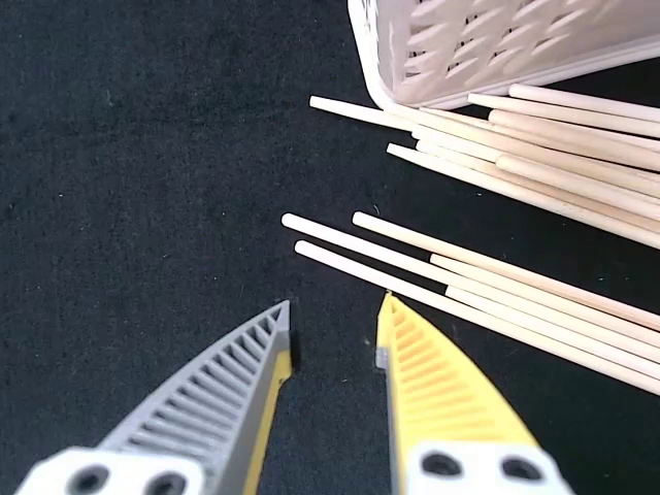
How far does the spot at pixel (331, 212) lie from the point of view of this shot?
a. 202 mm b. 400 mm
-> a. 202 mm
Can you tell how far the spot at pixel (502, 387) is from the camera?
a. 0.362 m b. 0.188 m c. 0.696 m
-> b. 0.188 m
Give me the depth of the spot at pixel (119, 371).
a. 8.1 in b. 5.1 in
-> a. 8.1 in
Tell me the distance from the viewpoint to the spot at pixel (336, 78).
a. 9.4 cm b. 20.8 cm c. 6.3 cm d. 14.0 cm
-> b. 20.8 cm
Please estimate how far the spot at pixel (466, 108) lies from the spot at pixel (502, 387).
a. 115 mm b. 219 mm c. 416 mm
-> a. 115 mm
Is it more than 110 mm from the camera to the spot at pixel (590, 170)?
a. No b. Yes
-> b. Yes
